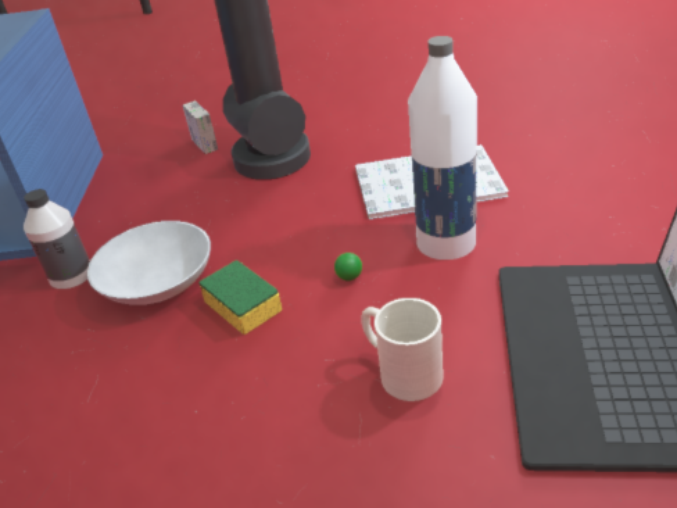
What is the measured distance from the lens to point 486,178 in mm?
1128

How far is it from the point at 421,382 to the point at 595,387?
195 millimetres

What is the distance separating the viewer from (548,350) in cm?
82.0

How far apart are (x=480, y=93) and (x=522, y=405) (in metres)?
0.809

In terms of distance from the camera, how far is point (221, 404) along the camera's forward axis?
832 mm

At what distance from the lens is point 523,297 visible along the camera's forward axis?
89.5cm

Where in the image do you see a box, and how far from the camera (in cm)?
(200, 127), 129.1 cm

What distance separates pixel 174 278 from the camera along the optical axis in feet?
3.372

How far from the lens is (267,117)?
3.800ft

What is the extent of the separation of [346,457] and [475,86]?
0.922 metres

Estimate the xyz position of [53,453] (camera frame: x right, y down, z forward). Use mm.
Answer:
(-326, 227, 806)

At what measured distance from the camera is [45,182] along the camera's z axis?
111.0 centimetres

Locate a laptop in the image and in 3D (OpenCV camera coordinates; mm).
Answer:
(663, 343), at (384, 106, 806)

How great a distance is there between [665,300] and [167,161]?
90.1 cm

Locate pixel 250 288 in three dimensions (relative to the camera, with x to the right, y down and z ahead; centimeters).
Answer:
(-11.9, 4.6, 93.6)

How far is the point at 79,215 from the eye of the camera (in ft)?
3.946

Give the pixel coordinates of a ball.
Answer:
(347, 267)
